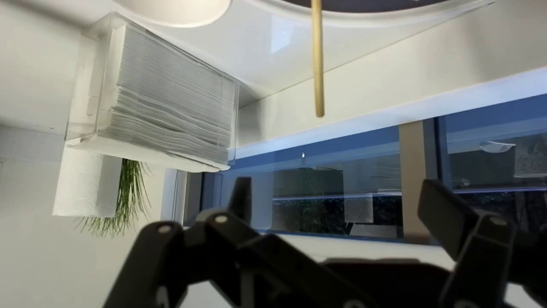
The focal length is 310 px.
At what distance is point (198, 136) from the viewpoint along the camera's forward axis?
0.56 metres

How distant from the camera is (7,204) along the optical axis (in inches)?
40.48

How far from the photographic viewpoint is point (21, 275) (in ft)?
3.38

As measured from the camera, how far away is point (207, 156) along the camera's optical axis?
0.57 meters

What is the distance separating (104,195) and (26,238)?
0.70 metres

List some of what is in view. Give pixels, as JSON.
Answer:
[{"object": "wooden stirrer", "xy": [317, 58]}]

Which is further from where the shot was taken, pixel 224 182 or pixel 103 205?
pixel 224 182

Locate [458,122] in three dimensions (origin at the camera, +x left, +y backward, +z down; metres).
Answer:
(-0.346, -0.594, -0.062)

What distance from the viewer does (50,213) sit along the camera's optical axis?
110.1 centimetres

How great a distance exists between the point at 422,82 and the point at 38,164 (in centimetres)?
122.8

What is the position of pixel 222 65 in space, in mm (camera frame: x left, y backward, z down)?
(99, -584, -168)

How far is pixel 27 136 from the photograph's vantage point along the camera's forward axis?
1.08m

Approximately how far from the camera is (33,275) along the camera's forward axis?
105.3cm

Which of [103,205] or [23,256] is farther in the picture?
[23,256]

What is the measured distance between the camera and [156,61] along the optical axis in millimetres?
497

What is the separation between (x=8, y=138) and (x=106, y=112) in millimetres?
902

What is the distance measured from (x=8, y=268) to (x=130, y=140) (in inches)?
37.18

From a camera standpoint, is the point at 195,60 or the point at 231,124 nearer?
the point at 195,60
